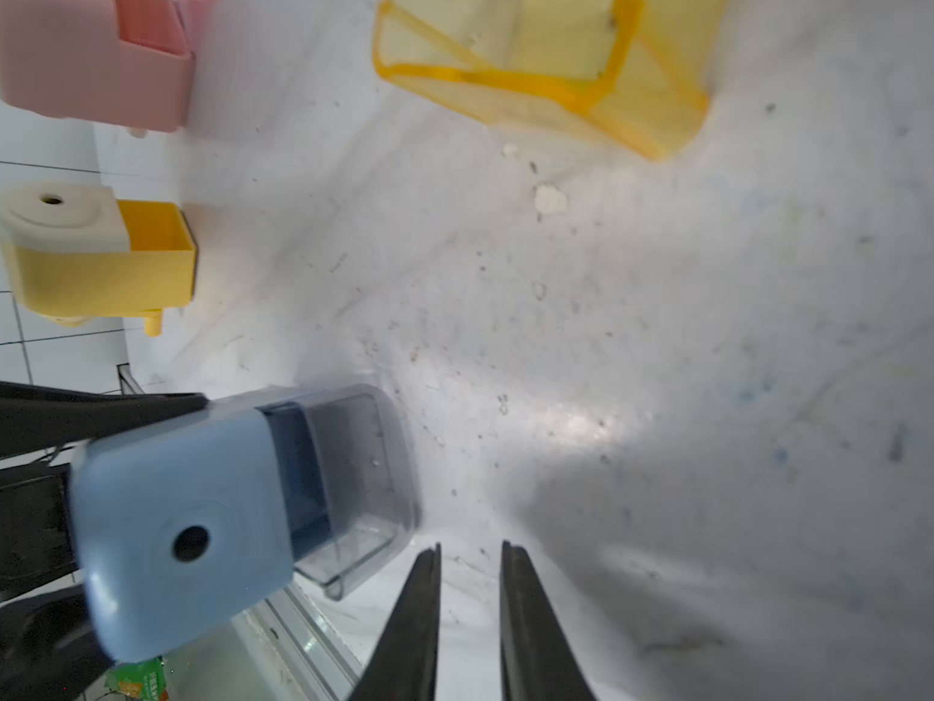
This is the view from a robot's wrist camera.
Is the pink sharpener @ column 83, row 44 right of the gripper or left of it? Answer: left
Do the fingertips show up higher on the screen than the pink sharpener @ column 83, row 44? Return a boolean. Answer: False
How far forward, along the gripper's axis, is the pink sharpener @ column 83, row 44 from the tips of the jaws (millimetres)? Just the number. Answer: 164
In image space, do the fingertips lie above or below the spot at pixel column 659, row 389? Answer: Below
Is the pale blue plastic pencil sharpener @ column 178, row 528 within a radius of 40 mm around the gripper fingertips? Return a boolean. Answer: False
